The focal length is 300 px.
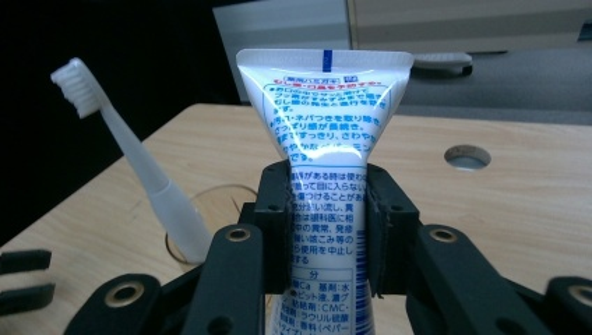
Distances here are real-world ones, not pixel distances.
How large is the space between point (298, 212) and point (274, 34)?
1.50 metres

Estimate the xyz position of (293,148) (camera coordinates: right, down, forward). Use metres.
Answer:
(0.000, -0.006, 0.095)

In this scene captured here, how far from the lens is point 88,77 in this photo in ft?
0.47

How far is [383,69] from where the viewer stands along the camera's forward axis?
0.12m

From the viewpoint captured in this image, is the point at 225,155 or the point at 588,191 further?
the point at 225,155

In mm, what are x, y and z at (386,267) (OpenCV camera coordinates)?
(23, 26, 78)

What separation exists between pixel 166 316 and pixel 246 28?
159.8 centimetres

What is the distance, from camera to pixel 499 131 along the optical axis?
38.4 cm

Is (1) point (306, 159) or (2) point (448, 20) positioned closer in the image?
(1) point (306, 159)

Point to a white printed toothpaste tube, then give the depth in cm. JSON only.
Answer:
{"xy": [327, 173], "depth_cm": 9.0}

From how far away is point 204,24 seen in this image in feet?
4.65

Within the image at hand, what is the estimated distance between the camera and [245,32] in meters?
1.50

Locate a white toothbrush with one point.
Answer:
(133, 158)

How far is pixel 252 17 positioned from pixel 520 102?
1272 mm

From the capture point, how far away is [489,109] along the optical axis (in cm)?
133.5

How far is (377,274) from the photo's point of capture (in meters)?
0.08

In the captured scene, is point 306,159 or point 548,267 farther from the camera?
point 548,267

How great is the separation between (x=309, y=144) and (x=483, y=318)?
2.43 inches

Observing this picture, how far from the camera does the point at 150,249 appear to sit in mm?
358
